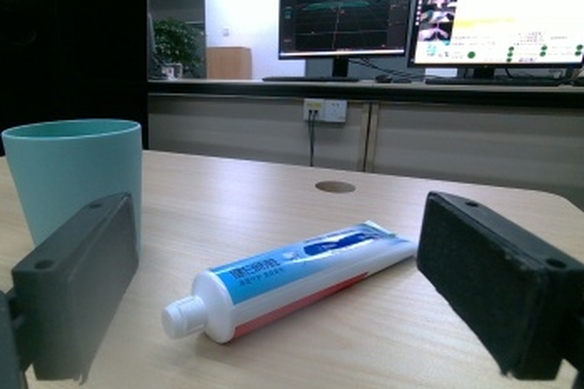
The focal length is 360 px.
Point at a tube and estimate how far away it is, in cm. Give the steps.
Position in the image: (251, 291)
Endpoints: (275, 251), (300, 308)
Apparent span = √((300 − 275)² + (308 − 251)²) = 62 px
Real span ≈ 3.4 cm
Distance = focal length × real span / apparent span = 360 × 3.4 / 62 = 19.7 cm
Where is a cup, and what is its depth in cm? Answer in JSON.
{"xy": [74, 159], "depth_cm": 21.0}
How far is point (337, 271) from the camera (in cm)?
22.4
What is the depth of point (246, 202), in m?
0.396
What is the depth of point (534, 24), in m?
1.342
